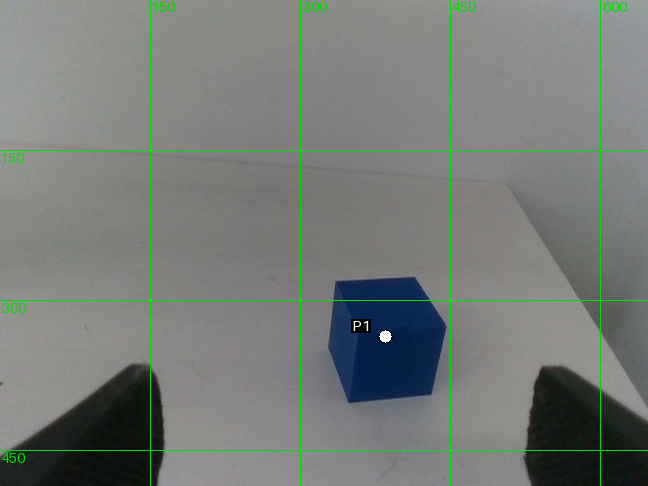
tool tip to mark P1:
21.1 centimetres.
